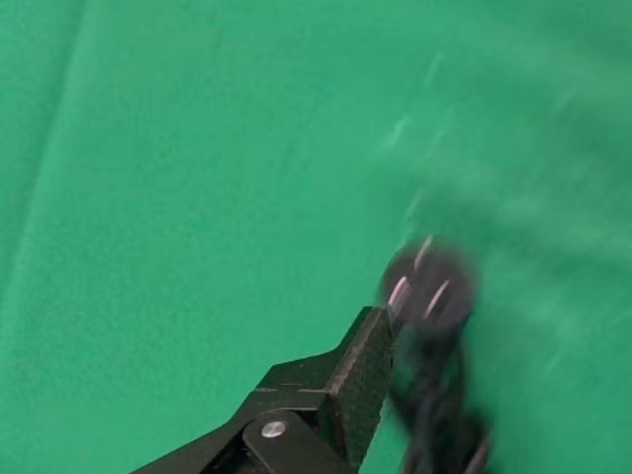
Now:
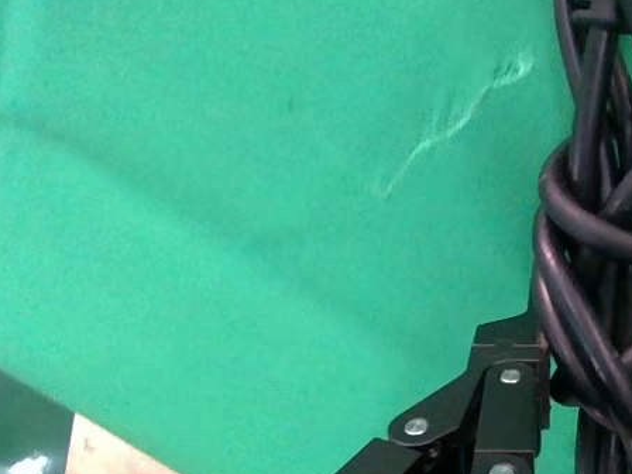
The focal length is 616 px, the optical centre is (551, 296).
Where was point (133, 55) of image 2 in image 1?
[93, 427]
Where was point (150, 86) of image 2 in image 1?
[104, 446]
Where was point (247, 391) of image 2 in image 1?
out of view
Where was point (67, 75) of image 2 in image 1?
[40, 444]
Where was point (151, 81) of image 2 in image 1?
[105, 442]
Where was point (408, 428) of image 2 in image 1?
on the gripper
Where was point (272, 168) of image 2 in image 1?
out of view
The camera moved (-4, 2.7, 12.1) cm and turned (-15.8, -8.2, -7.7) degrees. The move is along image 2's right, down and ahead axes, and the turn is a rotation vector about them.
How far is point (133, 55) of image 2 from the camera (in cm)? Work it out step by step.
Same point in image 1: (93, 427)
Lens distortion: too large to triangulate
Depth ≈ 18.5 cm
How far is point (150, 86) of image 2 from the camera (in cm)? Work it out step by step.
Same point in image 1: (104, 446)
Lens distortion: too large to triangulate
Depth ≈ 18.7 cm
